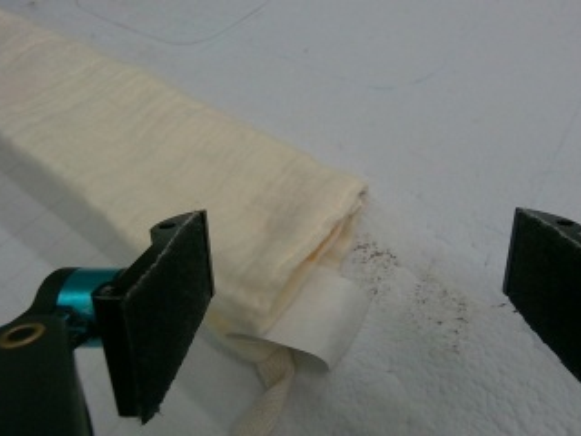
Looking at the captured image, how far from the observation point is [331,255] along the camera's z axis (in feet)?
0.496

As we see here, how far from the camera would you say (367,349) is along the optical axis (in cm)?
12.9

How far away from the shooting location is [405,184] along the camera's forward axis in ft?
0.549

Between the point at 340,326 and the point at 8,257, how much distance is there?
139 mm

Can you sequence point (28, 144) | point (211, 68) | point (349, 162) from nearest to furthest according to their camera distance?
point (349, 162) < point (28, 144) < point (211, 68)

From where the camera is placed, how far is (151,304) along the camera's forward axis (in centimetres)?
7.3

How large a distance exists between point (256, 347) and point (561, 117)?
0.175m

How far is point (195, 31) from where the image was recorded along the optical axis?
0.856 feet

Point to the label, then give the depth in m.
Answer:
(318, 318), 0.137 m

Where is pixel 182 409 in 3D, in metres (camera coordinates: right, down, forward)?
(-0.034, 0.060, 0.126)

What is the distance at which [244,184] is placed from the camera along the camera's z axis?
16.6 centimetres

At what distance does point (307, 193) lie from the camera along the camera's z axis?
0.157 metres

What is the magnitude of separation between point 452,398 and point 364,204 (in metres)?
0.079

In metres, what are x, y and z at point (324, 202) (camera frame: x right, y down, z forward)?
(0.013, -0.006, 0.152)

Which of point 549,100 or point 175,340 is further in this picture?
point 549,100

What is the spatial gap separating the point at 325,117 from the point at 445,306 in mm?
110

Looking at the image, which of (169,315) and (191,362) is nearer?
(169,315)

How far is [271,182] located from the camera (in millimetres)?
164
